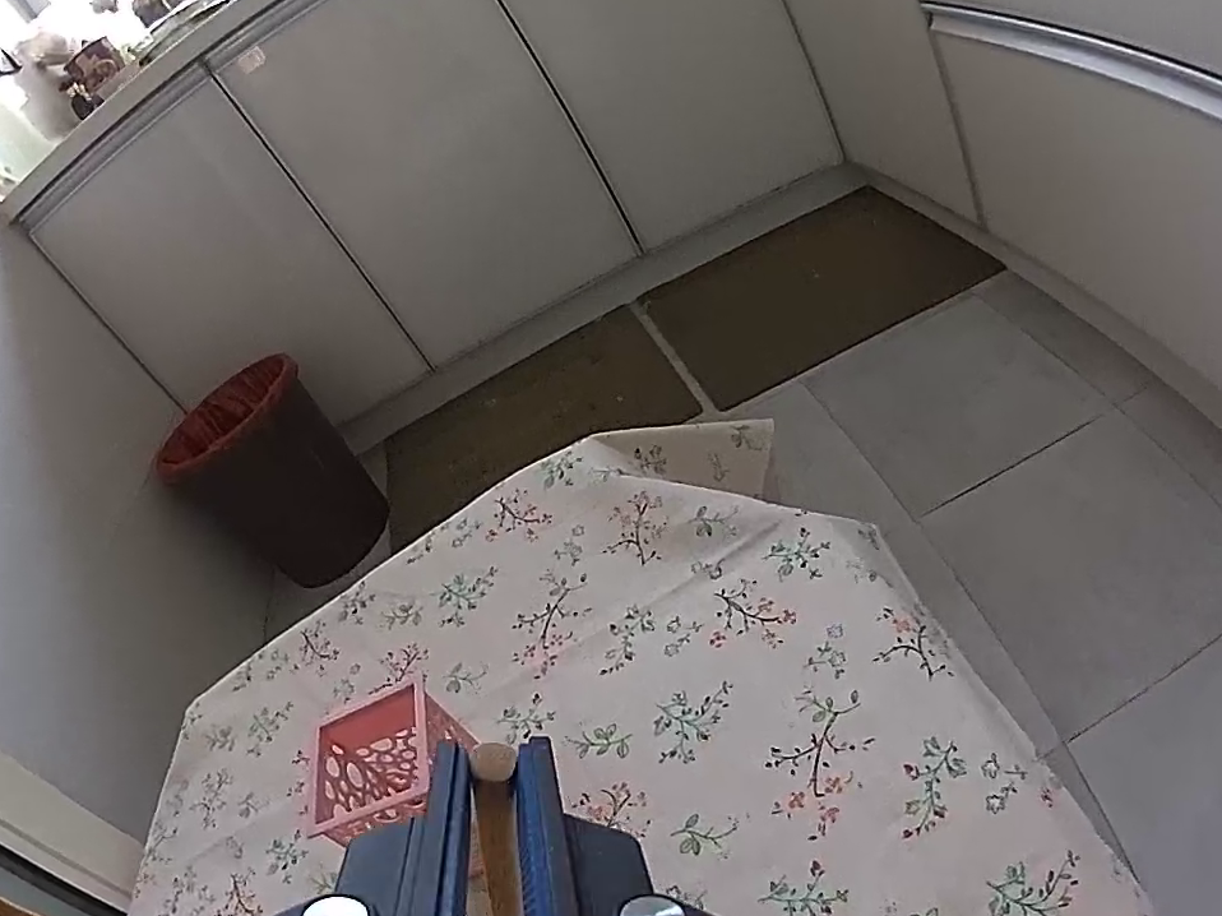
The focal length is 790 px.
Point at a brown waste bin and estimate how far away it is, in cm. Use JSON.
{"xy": [255, 453], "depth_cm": 103.7}
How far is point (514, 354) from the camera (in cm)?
131.4
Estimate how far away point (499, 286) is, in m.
1.217
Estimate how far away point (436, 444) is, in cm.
130.6
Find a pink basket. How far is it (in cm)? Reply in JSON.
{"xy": [369, 776], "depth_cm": 43.9}
